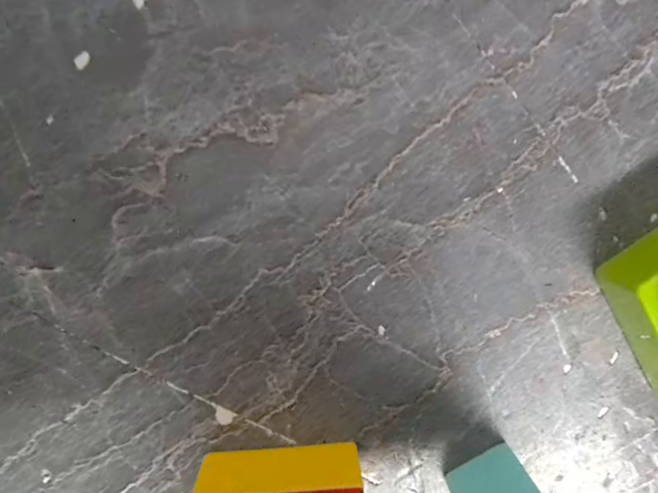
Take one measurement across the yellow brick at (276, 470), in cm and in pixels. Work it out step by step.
Real span ≈ 2.9 cm
Edges: (198, 477), (359, 464)
Span in the image = √((359 − 198)² + (477 − 464)²) = 162 px
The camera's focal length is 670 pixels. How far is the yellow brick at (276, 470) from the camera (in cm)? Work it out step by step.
Depth = focal length × real span ÷ span in the image = 670 × 2.9 ÷ 162 = 12.0 cm
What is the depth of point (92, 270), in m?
0.125
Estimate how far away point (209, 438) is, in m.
0.135
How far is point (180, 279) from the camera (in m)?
0.128
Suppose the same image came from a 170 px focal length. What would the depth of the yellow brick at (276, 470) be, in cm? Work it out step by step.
Depth = focal length × real span ÷ span in the image = 170 × 2.9 ÷ 162 = 3.0 cm
